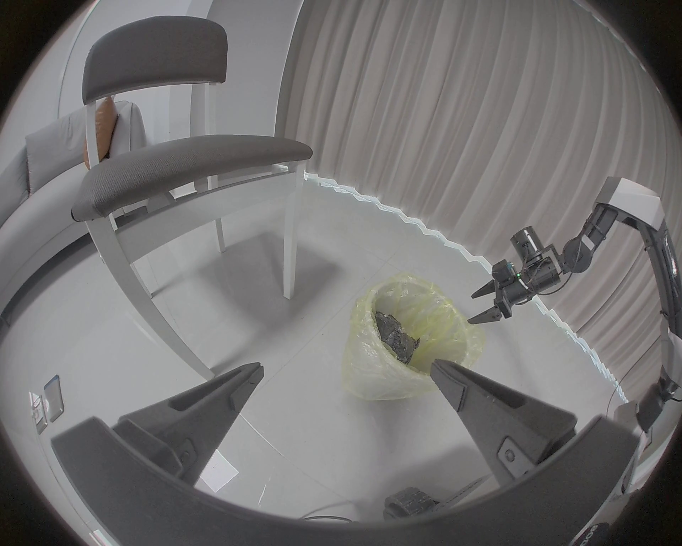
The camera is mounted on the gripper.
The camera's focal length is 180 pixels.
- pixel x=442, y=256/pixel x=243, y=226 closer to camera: Pixel x=243, y=226.
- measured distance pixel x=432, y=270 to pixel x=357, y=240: 433 mm.
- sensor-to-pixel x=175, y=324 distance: 413 mm.
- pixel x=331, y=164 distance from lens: 1532 mm.
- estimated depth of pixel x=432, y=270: 920 mm.
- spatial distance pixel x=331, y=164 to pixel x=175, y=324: 1650 mm.
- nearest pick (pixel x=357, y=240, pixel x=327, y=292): Pixel x=327, y=292.
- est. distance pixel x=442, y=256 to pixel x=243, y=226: 1164 mm.
